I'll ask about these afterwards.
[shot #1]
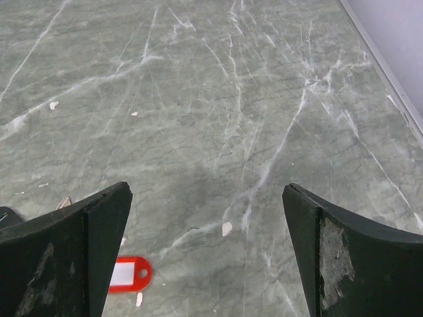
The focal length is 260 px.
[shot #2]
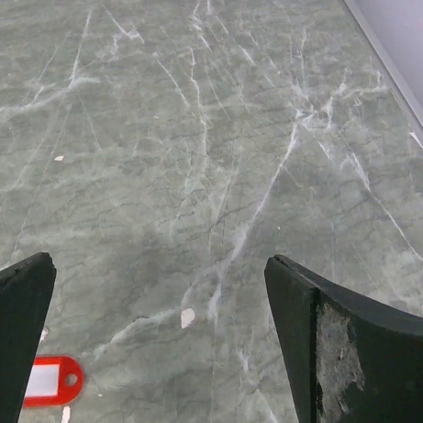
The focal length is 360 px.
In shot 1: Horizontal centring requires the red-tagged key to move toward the right.
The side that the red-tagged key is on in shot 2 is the left.
